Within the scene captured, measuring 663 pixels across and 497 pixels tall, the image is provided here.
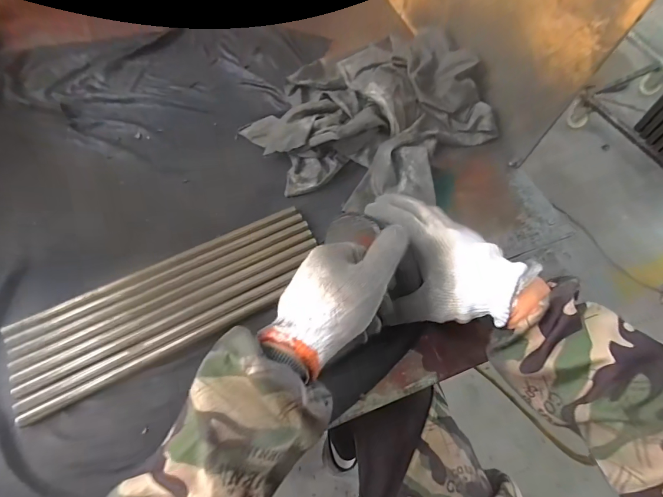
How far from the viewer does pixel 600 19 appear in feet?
1.169

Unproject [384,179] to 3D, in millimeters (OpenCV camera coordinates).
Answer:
(72, -94, 466)

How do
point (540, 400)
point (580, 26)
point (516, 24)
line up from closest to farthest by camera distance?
point (540, 400), point (580, 26), point (516, 24)

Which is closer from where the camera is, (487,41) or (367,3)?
(487,41)

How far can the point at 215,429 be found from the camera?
0.671 ft

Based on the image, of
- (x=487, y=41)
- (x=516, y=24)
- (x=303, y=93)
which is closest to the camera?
(x=516, y=24)

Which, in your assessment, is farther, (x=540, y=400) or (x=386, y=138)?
(x=386, y=138)

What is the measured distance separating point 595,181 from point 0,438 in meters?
1.862

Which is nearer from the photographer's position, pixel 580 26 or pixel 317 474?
pixel 580 26

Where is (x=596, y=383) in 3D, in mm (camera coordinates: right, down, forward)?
(213, 109, 276)

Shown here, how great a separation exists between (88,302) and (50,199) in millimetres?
186

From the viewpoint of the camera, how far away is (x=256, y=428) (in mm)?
221

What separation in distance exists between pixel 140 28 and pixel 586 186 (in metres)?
1.659

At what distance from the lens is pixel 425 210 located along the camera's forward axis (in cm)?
36.6

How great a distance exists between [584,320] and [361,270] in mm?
202

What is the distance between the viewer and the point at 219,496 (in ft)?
0.639

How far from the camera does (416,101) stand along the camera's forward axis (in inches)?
21.17

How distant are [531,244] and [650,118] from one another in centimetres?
95.4

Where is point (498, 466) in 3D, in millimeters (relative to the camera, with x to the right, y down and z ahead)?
(456, 593, 933)

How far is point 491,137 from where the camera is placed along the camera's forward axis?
1.739ft

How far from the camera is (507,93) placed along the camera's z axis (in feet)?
1.615

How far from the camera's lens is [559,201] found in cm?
141.9

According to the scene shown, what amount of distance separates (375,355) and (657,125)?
119.4cm
